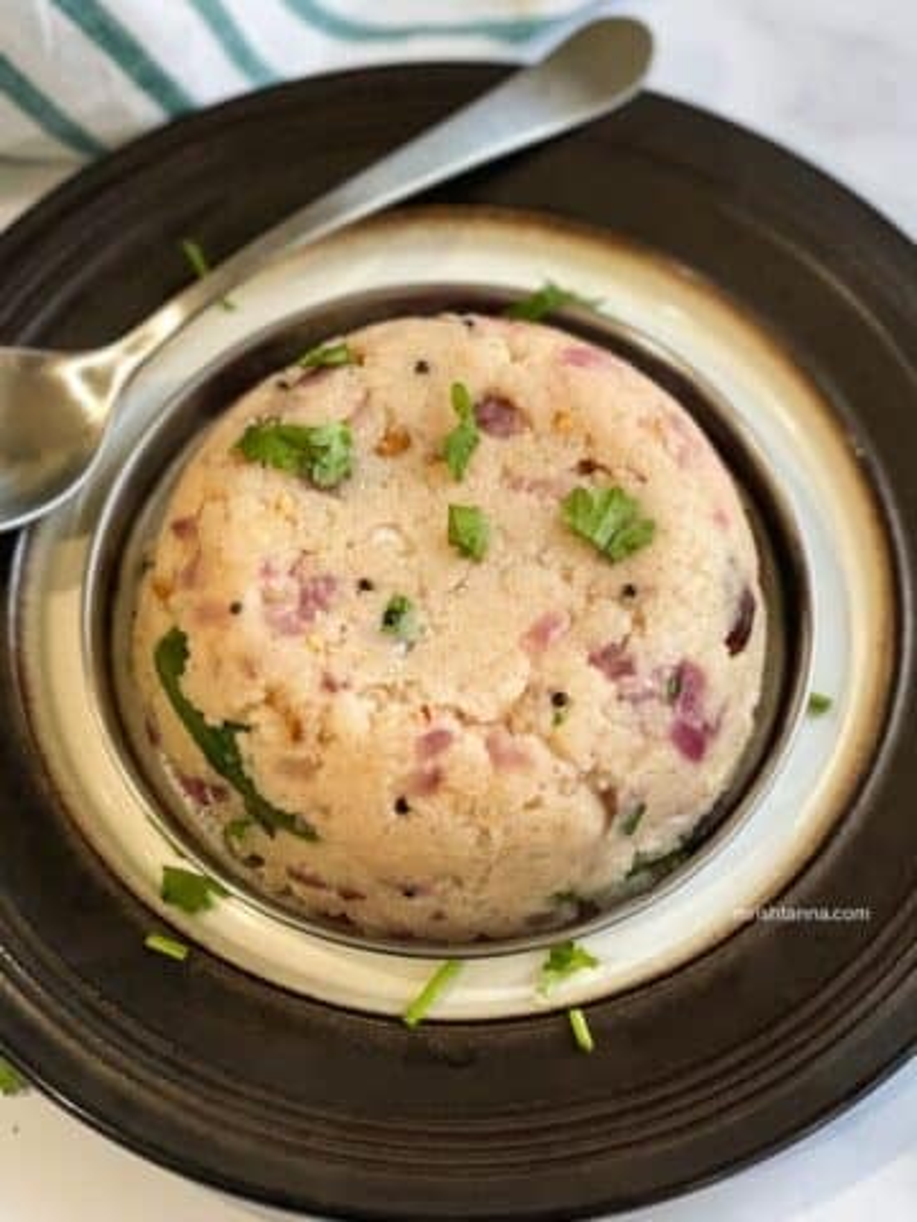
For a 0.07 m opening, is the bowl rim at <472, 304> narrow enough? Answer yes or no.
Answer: No.
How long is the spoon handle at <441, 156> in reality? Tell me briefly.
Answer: Looks like 0.100 m.
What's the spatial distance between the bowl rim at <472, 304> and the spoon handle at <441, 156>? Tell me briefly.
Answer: Around 0.025 m, point to point.
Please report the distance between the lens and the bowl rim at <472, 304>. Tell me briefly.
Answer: About 0.454 m.
